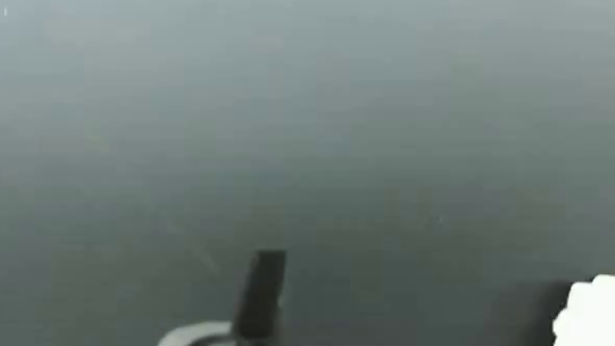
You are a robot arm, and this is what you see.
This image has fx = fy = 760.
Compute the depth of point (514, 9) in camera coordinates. 36.2 cm
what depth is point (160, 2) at 38.4 cm
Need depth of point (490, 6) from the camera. 36.3 cm
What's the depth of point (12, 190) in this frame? 41.4 cm
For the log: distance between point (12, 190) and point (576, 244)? 29.5 cm
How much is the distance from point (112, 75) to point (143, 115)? 2.5 cm
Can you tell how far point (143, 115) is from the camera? 39.6 cm
